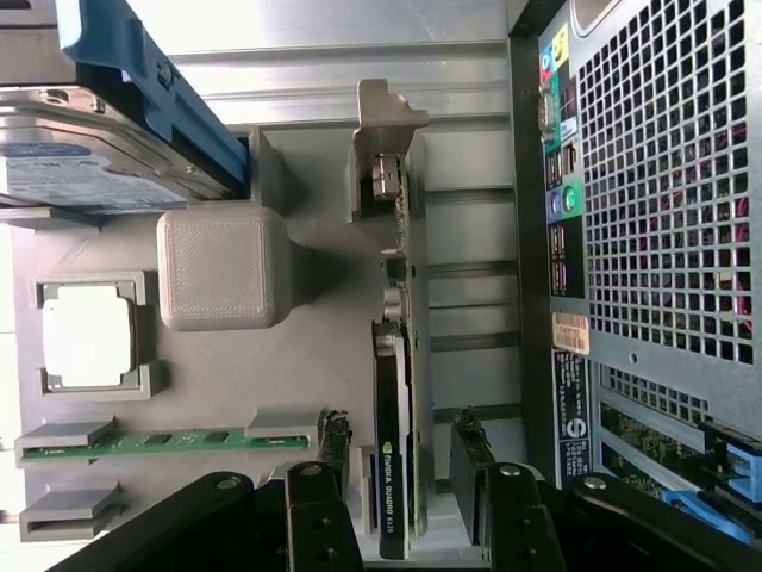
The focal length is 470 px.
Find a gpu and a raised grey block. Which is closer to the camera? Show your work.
Gpu: pixel (395, 359), depth ≈ 17.6 cm
Raised grey block: pixel (220, 267), depth ≈ 10.9 cm
Compare the depths: 10.9 < 17.6
Closer: raised grey block
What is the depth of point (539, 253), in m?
0.24
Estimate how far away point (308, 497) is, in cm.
9.2
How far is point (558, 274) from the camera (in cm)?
22.8
